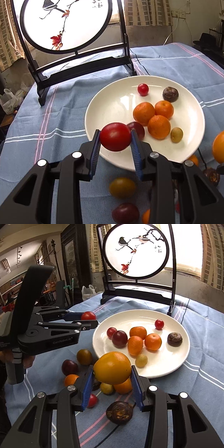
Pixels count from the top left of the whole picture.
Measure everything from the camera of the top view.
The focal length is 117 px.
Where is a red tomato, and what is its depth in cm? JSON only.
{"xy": [116, 136], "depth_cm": 10.2}
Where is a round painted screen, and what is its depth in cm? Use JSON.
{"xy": [65, 15], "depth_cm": 25.4}
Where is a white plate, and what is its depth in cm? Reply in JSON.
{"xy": [114, 101], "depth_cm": 29.6}
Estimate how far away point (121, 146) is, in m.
0.103
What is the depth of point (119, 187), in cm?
13.3
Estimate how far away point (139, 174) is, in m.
0.069
